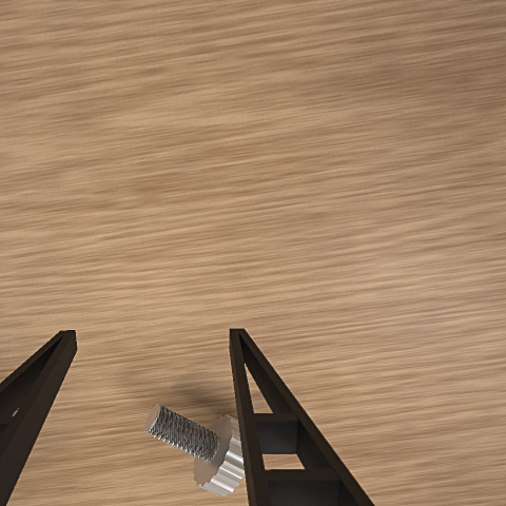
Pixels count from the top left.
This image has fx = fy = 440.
**From the tips of the fingers, how far forward along the approach axis is the bolt (m)? Leave out the unit.**
0.055

**Tell me the sideways distance I'd have to cover to line up with the bolt. Measure in m. Leave out the unit. Count right as positive.**
+0.012

**Tell me the end-effector-frame translation to the spot at 431,200. Measure in m. Leave out the unit. Positive means right and up and forward.**
+0.095, +0.015, +0.074

